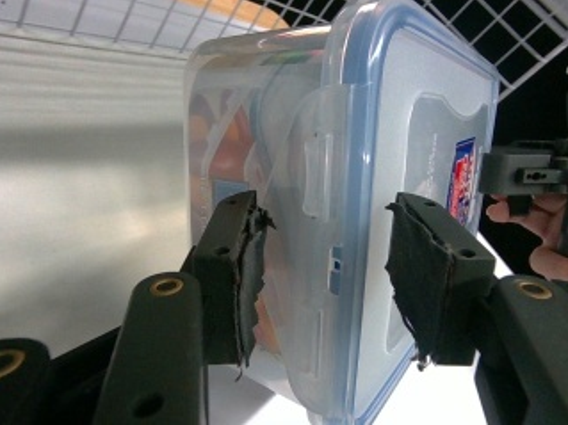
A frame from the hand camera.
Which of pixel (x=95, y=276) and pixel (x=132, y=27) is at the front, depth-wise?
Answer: Pixel (x=95, y=276).
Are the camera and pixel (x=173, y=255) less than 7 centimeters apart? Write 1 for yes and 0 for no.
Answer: 0
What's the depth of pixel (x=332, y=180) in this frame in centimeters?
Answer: 9.0 centimeters.
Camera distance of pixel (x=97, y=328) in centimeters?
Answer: 13.0 centimeters.
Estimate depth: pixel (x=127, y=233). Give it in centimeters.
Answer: 15.7 centimeters.
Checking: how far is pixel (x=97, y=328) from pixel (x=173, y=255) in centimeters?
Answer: 4.4 centimeters.
